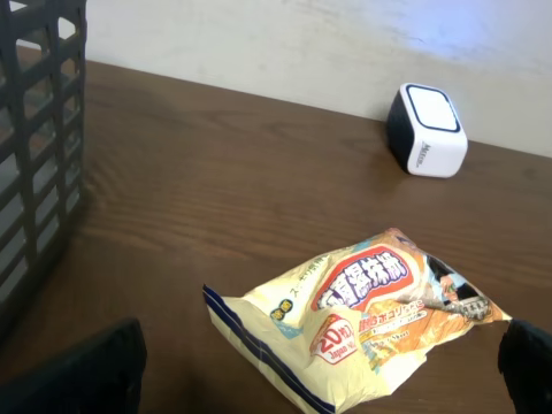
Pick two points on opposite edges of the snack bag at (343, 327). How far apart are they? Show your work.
True span ≈ 17.6 cm
Endpoints: (246, 357), (474, 287)
Apparent span = √((474 − 246)² + (357 − 287)²) = 239 px
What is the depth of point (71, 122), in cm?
22.6
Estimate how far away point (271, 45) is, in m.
0.542
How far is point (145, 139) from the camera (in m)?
0.413
